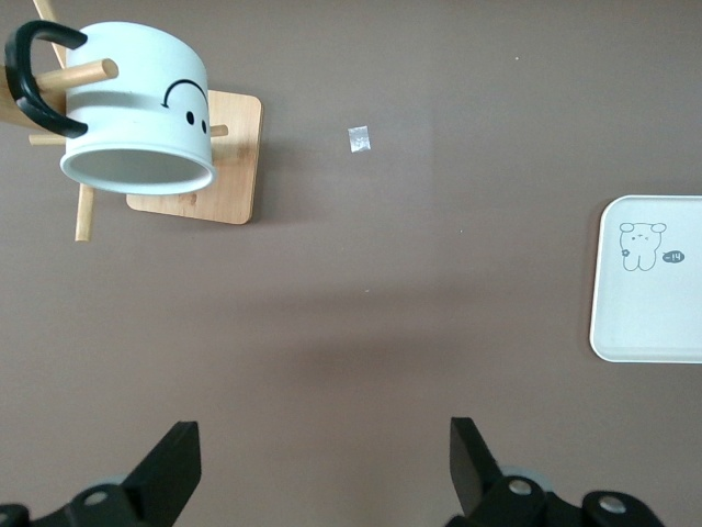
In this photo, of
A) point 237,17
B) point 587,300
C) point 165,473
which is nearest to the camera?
point 165,473

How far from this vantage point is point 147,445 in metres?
0.598

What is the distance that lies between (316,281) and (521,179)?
294 mm

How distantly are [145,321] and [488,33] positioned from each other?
0.576 meters

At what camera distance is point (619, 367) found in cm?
57.0

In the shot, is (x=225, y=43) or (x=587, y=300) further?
(x=587, y=300)

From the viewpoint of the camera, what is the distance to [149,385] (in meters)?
0.586

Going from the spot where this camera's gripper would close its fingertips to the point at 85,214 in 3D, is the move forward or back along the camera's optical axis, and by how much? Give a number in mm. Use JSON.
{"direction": "forward", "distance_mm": 151}

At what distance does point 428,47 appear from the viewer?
519mm

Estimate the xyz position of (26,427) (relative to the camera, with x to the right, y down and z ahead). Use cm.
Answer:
(-46.4, 22.6, 59.7)

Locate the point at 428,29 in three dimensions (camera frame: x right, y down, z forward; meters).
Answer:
(0.090, -0.292, 0.516)

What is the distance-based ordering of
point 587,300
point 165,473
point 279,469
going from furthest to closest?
point 279,469 → point 587,300 → point 165,473

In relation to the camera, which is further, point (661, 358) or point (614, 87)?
point (661, 358)

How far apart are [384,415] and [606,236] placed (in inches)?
14.82

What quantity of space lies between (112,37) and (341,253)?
0.348 m

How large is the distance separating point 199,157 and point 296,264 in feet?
0.945

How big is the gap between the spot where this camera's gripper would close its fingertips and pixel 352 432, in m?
0.456

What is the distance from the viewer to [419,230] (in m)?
0.550

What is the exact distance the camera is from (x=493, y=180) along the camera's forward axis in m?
0.540

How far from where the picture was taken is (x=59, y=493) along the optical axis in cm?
61.0

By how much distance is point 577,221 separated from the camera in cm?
54.5

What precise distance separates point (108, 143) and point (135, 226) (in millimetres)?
336

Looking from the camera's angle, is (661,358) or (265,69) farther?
(661,358)

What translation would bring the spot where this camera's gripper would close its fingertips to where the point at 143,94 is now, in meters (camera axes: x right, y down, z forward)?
(-0.119, -0.168, 0.093)

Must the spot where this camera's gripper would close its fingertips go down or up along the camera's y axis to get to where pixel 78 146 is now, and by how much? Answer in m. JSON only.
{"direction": "up", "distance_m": 0.135}

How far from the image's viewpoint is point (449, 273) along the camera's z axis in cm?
55.7

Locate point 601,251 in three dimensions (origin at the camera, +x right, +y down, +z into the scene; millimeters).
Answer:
(321, -21, 549)
